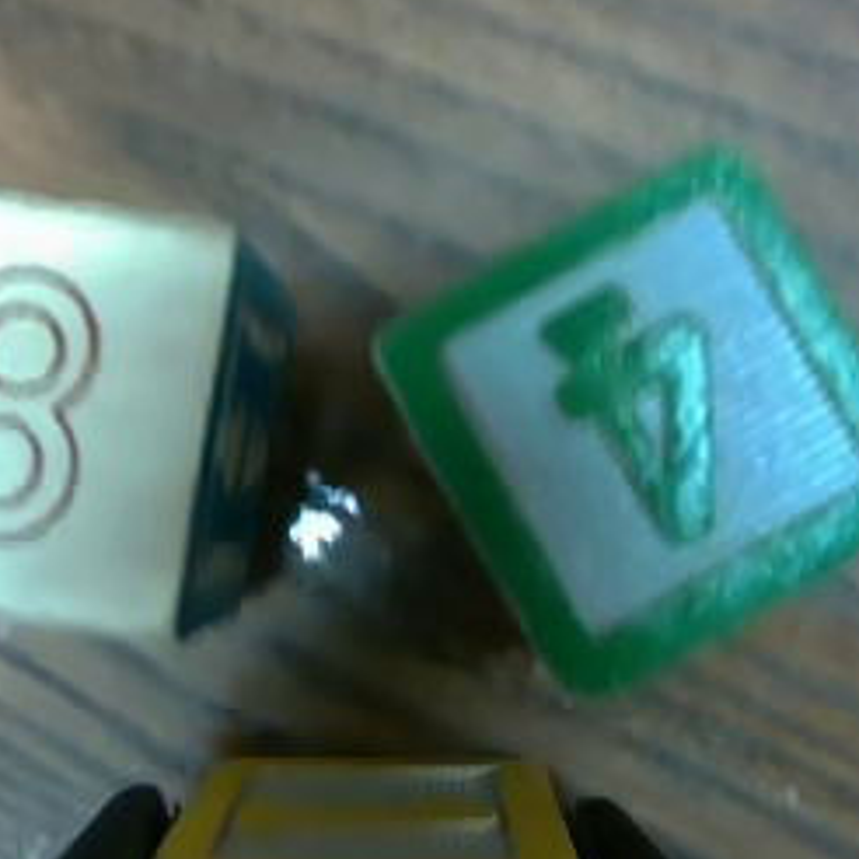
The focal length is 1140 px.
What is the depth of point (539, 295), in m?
0.078
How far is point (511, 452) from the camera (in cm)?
7.8
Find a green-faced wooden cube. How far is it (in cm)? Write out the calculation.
Location: (661, 431)
Endpoints: (547, 240), (764, 606)
Size in the image = √((764 − 547)² + (606 − 240)²) = 425 px
True size ≈ 2.9 cm
Depth = focal length × true size / size in the image = 1140 × 2.9 / 425 = 7.8 cm
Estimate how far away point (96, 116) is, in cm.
11.1
